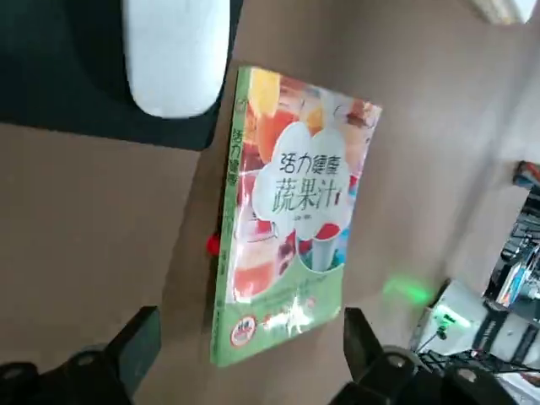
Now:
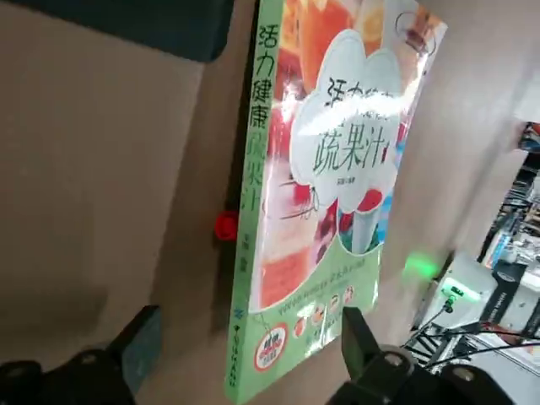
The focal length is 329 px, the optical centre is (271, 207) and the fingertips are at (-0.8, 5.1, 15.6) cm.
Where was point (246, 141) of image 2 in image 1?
[225, 194]
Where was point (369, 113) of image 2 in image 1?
[319, 171]
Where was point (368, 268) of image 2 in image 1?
[329, 283]
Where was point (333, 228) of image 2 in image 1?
[293, 250]
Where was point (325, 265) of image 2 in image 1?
[287, 277]
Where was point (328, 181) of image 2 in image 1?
[285, 218]
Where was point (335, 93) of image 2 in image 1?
[287, 161]
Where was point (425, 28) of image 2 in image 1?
[362, 111]
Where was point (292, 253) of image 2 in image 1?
[258, 265]
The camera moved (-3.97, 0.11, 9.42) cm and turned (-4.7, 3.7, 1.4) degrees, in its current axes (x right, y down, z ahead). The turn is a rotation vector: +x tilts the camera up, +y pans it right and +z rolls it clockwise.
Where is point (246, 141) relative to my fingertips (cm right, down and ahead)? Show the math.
Match in image 1: (225, 194)
Lens distortion: small
Corrected for the turn = (225, 194) rotated by (4.7, -3.7, -1.4) degrees = (202, 168)
Parallax in x = 202 - 246 = -44 px
Pixels from centre = 202 - 271 = -69 px
Depth = (focal length · move right - pixels from centre · move ahead) / parallax = (329 · (-3.97) - (-69) · 9.42) / (-44) = (-1306.13 - (-649.98)) / (-44) = -656.15 / (-44) = 14.9 cm
Right of the camera = (x - centre x) · depth / focal length = (246 - 271) · 14.9 / 329 = -1.1 cm
Down from the camera = (y - centre y) · depth / focal length = (141 - 207) · 14.9 / 329 = -3.0 cm
From the fingertips = (right, down, depth) - fingertips = (-1.1, -3.0, 14.9) - (-0.8, 5.1, 15.6) = (-0.3, -8.1, -0.7) cm
Between the fingers? no
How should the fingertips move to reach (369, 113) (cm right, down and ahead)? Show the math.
Match in image 1: (319, 171)
Lens distortion: small
Corrected for the turn = (319, 171) rotated by (4.7, -3.7, -1.4) degrees = (297, 143)
Parallax in x = 297 - 369 = -72 px
Pixels from centre = 297 - 271 = 26 px
Depth = (focal length · move right - pixels from centre · move ahead) / parallax = (329 · (-3.97) - 26 · 9.42) / (-72) = (-1306.13 - 244.92) / (-72) = -1551.05 / (-72) = 21.5 cm
Right of the camera = (x - centre x) · depth / focal length = (369 - 271) · 21.5 / 329 = 6.4 cm
Down from the camera = (y - centre y) · depth / focal length = (113 - 207) · 21.5 / 329 = -6.1 cm
From the fingertips = (right, down, depth) - fingertips = (6.4, -6.1, 21.5) - (-0.8, 5.1, 15.6) = (7.2, -11.2, 5.9) cm
Between the fingers? no
